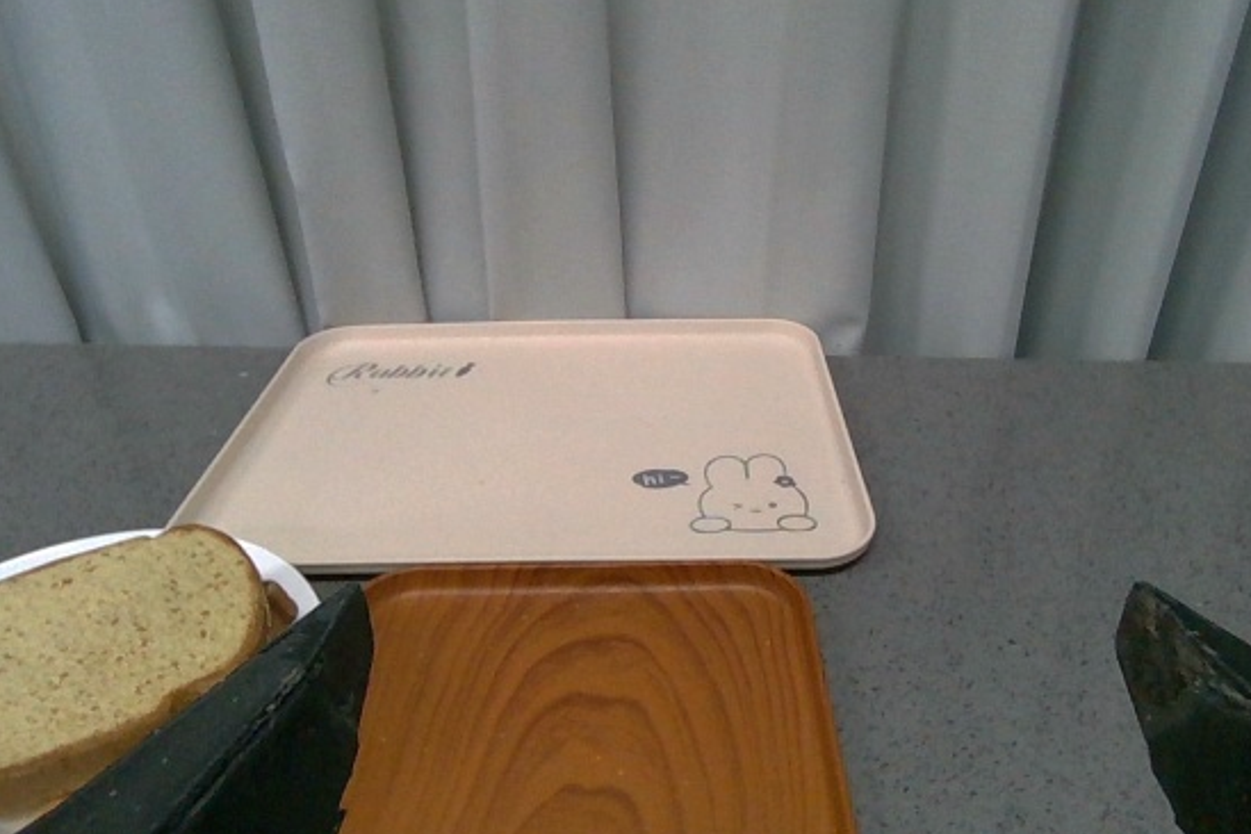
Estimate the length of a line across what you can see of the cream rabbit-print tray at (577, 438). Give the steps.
Actual size: about 37.6 cm
Opposite edges: (221, 449), (848, 443)
Size in pixels = sqrt((848 - 221)^2 + (449 - 443)^2) = 627 px
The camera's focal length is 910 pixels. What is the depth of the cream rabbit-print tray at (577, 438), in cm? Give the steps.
Depth = focal length * actual size / size in pixels = 910 * 37.6 / 627 = 54.6 cm
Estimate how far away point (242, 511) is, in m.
0.508
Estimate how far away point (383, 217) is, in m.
0.620
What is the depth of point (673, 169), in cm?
60.7
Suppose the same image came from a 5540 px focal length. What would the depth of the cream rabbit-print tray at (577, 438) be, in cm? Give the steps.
Depth = focal length * actual size / size in pixels = 5540 * 37.6 / 627 = 332.2 cm
